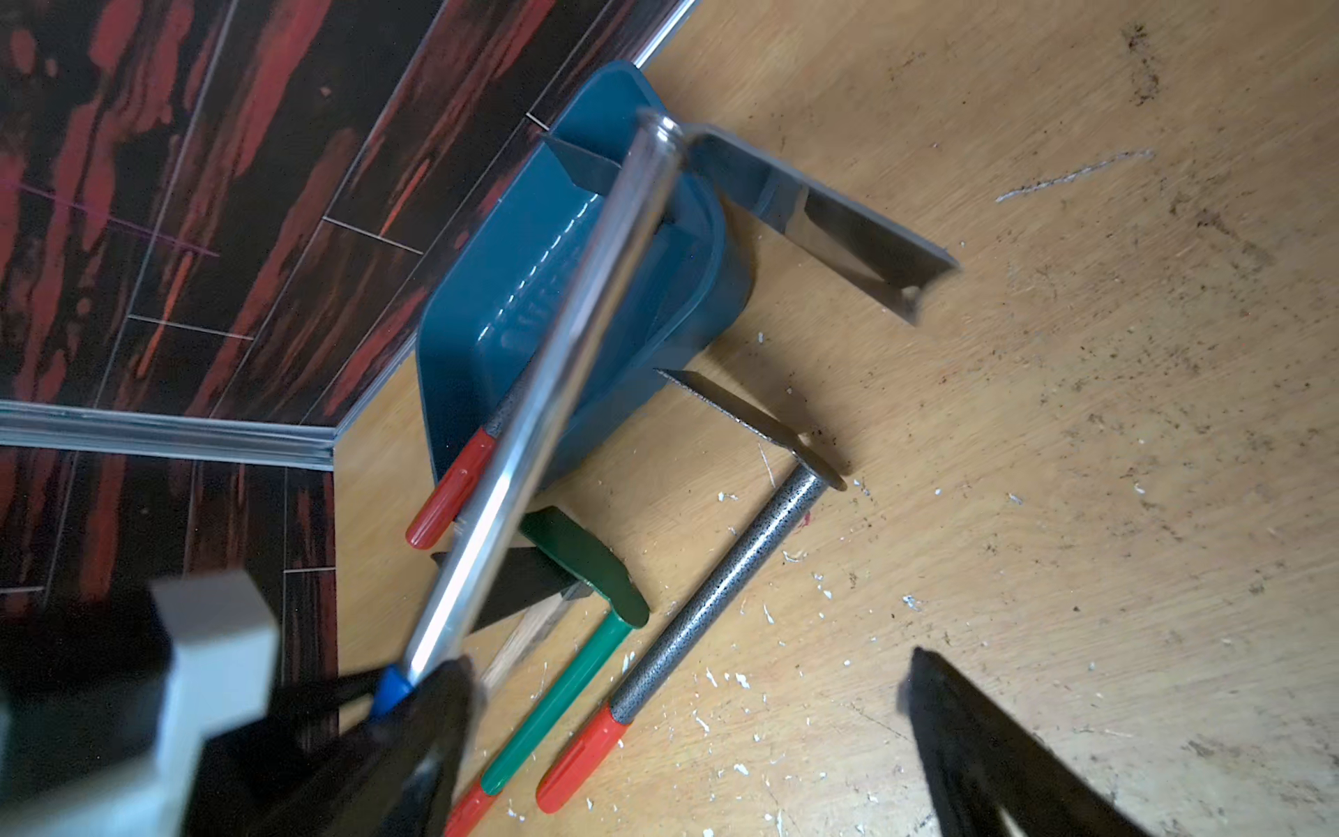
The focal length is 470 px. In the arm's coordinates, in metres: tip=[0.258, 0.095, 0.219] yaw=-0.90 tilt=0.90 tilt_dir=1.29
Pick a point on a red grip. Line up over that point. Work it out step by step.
Red grip: pixel (434, 518)
Spot straight below the gripper: (905, 587)
Gap right in the image ≈ -0.344 m
Gap up in the image ≈ 0.035 m
Image right, in the arm's axes = (cos(yaw), sin(yaw)) = (cos(-0.90), sin(-0.90)) = (0.622, -0.783)
Image up, in the arm's axes = (-sin(yaw), cos(yaw)) = (0.783, 0.622)
Move = gap right × image right + gap up × image up = -0.344 × (0.622, -0.783) + 0.035 × (0.783, 0.622) = (-0.187, 0.291) m
Target = tip + move = (0.258, 0.095) + (-0.187, 0.291) = (0.071, 0.386) m
Distance to move = √((-0.187)² + 0.291²) = 0.346 m
Lined up before moving (within 0.02 m)? 0.346 ≥ 0.02, so no
